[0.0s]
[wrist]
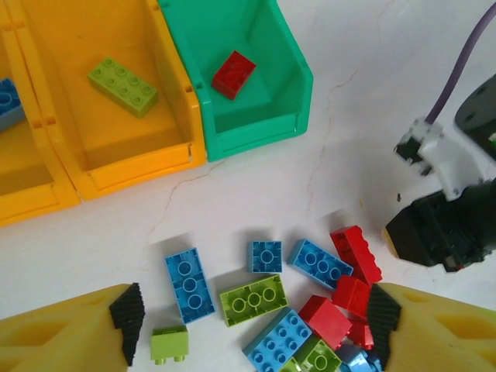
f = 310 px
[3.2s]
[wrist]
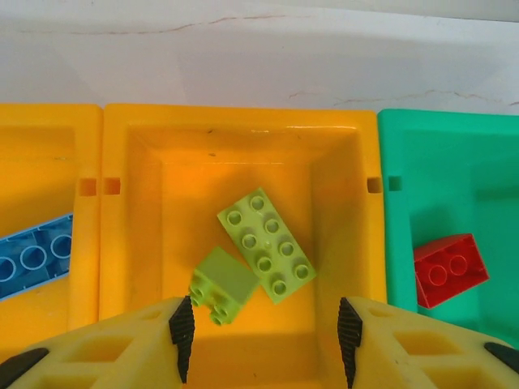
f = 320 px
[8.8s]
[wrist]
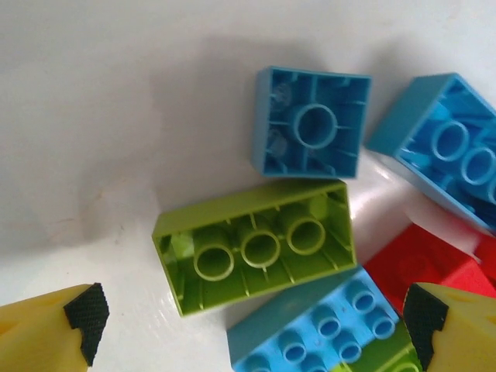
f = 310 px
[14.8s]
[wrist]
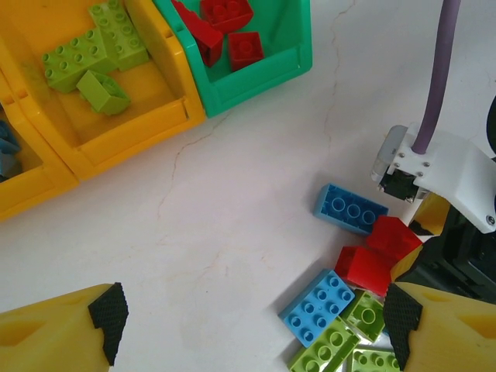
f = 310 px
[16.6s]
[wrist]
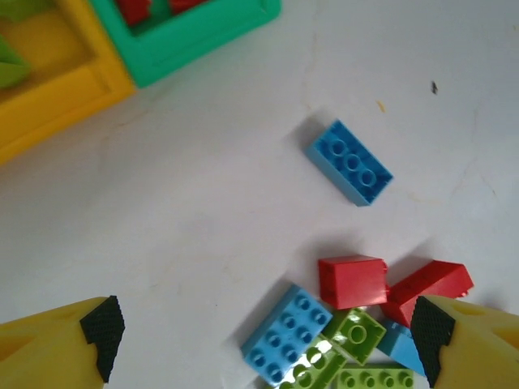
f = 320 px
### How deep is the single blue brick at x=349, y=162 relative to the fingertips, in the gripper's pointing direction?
Approx. 0.166 metres.

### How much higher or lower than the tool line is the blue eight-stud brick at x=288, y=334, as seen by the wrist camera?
0.113 metres down.

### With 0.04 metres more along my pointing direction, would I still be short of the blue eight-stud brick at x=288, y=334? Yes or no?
Yes.

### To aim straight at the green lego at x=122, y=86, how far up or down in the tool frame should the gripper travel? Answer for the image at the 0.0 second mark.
0.029 metres up.

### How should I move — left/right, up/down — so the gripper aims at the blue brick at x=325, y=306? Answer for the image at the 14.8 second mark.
0.066 metres to the right, 0.139 metres down.

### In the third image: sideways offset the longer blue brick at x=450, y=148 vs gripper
0.068 metres to the right.

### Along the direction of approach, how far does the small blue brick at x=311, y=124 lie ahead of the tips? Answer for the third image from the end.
Approx. 0.029 metres.

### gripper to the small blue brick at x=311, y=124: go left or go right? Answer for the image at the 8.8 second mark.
Right.

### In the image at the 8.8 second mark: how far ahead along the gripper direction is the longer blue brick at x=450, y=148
Approx. 0.030 metres.

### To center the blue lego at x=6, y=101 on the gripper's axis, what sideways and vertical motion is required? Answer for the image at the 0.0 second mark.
0.233 metres to the left, 0.020 metres up.

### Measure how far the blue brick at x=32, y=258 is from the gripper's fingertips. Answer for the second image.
Approx. 0.148 metres.

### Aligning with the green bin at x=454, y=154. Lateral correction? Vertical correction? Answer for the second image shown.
0.113 metres to the right, 0.012 metres up.

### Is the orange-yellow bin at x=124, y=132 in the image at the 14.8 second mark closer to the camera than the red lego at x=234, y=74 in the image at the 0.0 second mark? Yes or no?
Yes.

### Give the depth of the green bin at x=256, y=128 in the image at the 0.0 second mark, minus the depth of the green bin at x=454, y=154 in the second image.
0.128 metres.

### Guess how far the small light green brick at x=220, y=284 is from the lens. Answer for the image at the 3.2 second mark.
Approx. 0.169 metres.

